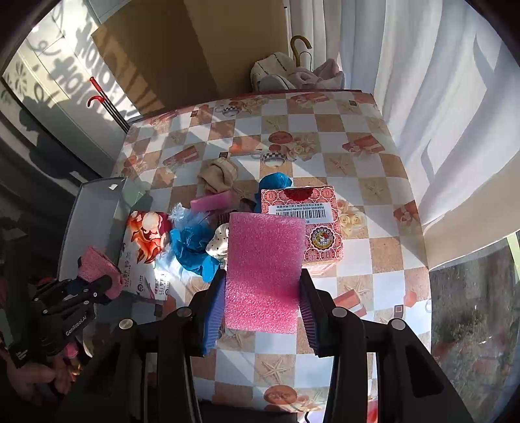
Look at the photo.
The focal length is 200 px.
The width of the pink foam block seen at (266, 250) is 0.04 meters.
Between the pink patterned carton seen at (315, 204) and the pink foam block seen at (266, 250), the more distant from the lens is the pink patterned carton.
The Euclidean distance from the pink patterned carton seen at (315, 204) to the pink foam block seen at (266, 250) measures 0.10 meters.
